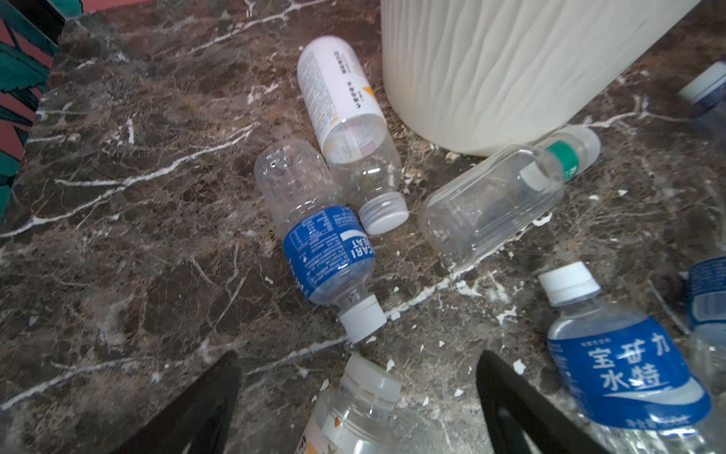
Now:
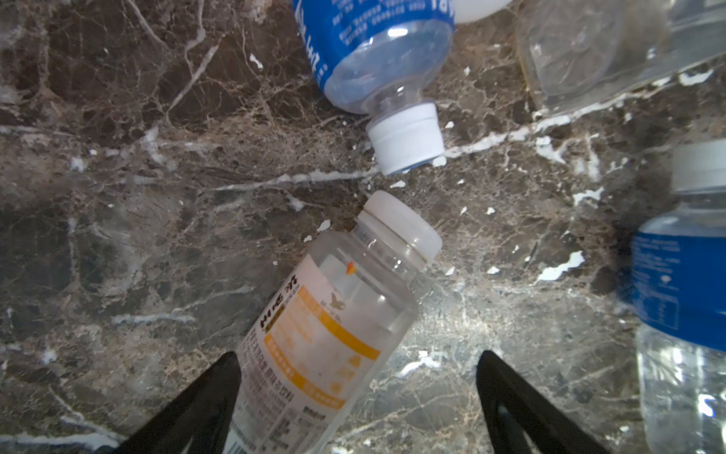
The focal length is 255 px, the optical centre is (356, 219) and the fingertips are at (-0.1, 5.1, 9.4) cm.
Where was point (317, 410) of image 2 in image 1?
out of view
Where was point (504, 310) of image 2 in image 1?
[479, 427]
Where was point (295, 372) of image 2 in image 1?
out of view
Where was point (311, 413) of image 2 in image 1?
out of view
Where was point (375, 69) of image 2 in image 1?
[334, 289]
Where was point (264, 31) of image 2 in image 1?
[272, 261]
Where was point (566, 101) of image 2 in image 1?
[464, 257]
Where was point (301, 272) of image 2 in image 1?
[307, 431]
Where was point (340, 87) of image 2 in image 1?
[317, 298]
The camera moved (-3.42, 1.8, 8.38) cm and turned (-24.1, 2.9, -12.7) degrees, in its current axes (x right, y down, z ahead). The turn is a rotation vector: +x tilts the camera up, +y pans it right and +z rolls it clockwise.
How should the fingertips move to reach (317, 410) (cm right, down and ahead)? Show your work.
Same point in image 1: out of view, so can't triangulate
Depth by eye ≈ 9.6 cm
Right of the camera ≈ -1.5 cm
Down from the camera ≈ 6.7 cm
From the fingertips = (right, down, depth) - fingertips = (-1.5, 6.7, 9.6) - (-0.1, 5.1, 9.4) = (-1.4, 1.6, 0.2) cm
If I closed now, would that point be between the fingertips? maybe
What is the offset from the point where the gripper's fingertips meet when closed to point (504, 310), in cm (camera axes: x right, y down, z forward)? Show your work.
Same point in image 1: (479, 427)
Lens distortion: small
With the camera's turn undone = (479, 427) rotated by (24.1, -2.9, 12.7) degrees = (413, 301)
Shift in x = 413 - 504 = -91 px
Pixels from centre = 413 - 356 = 57 px
Depth = (focal length × move right - pixels from centre × move ahead) / shift = (255 × (-3.42) - 57 × 8.38) / (-91) = (-872.1 - 477.66) / (-91) = -1349.76 / (-91) = 14.8 cm
Right of the camera ≈ 8.7 cm
Down from the camera ≈ 5.0 cm
From the fingertips = (right, down, depth) - fingertips = (8.7, 5.0, 14.8) - (-0.1, 5.1, 9.4) = (8.8, -0.1, 5.4) cm
If I closed now, would that point be between the fingertips? no
